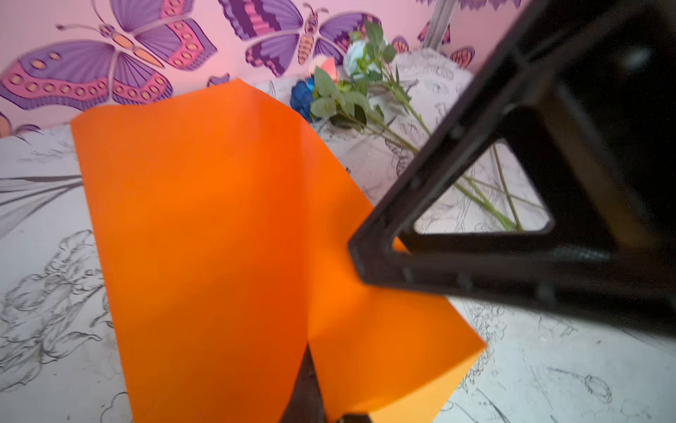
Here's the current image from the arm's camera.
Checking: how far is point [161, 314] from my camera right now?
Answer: 22.7 cm.
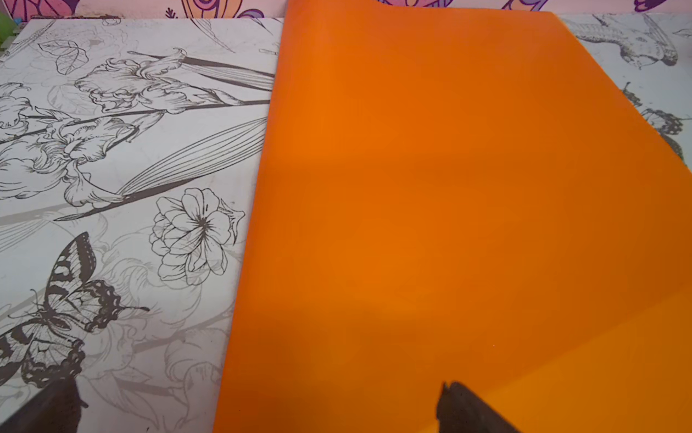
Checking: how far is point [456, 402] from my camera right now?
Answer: 9.7 cm.
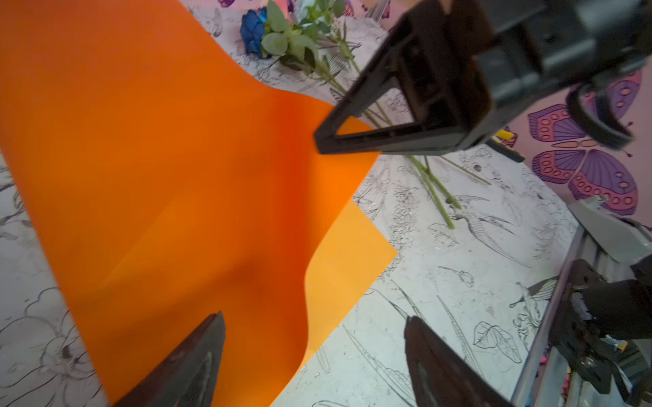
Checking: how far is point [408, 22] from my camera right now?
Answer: 11.5 cm.
